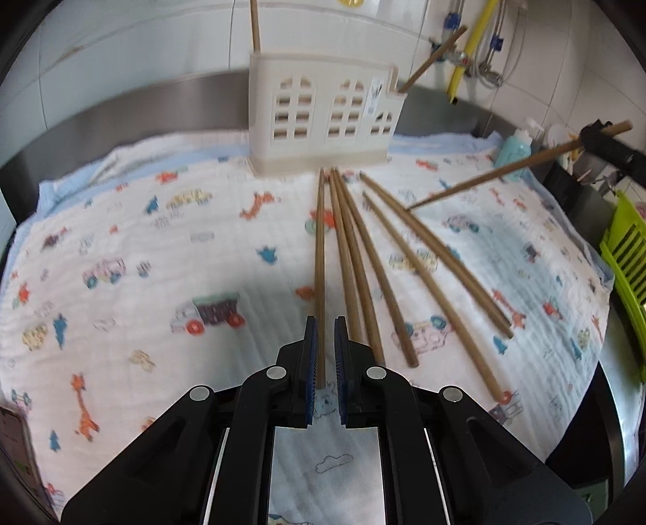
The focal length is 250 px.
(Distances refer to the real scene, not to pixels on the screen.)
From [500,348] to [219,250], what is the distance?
0.248 meters

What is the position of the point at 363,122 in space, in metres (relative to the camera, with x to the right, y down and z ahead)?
(0.045, -0.164, 0.261)

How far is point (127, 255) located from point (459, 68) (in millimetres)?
649

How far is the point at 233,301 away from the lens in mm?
163

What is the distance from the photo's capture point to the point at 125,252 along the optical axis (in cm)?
17.2

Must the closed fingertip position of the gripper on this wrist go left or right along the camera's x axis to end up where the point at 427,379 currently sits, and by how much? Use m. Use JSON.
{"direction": "right", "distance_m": 0.068}

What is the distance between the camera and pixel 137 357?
121 mm

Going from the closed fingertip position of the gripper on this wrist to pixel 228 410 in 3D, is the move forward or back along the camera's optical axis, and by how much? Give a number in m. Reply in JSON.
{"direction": "back", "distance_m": 0.065}

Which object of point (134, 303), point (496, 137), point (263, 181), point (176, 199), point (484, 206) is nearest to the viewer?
point (134, 303)

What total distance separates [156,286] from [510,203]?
49.9cm

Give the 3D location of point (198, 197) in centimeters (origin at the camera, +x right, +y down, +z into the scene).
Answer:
(-13.3, -6.7, 23.0)

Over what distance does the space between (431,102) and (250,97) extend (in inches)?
15.20

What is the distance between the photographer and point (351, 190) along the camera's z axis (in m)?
0.268

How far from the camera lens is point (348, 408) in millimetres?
67

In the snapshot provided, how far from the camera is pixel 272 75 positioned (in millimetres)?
178

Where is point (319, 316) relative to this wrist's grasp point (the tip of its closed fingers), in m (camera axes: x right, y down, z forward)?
(-0.004, 0.002, 0.036)

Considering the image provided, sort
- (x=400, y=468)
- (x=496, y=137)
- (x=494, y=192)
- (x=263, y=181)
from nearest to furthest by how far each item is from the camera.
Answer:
(x=400, y=468) → (x=263, y=181) → (x=494, y=192) → (x=496, y=137)

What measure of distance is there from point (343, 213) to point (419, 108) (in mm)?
356

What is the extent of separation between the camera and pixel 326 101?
0.219m

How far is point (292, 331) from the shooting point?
156 mm

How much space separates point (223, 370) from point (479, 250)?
0.879ft

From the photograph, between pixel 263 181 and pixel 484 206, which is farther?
pixel 484 206

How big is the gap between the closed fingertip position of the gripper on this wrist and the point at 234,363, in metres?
0.062

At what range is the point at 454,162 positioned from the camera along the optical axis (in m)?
0.392

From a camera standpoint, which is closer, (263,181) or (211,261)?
(211,261)

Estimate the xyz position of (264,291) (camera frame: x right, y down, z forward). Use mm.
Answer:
(-43, 21, 172)
